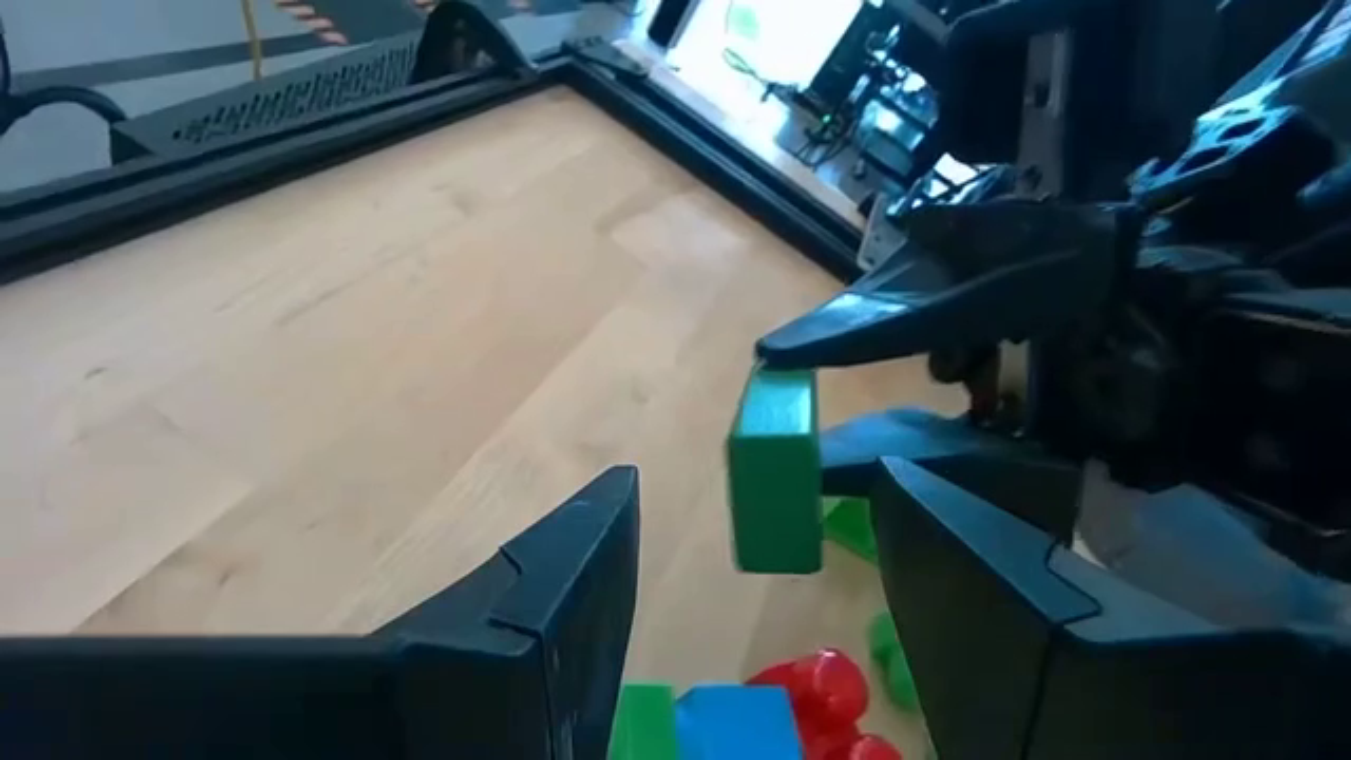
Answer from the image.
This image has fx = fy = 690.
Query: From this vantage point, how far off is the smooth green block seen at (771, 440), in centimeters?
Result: around 10.8 centimeters
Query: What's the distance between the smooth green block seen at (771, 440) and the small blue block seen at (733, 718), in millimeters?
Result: around 158 millimeters
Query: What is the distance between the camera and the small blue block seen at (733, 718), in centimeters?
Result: around 22.8 centimeters
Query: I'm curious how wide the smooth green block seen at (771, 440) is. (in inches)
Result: around 0.6 inches
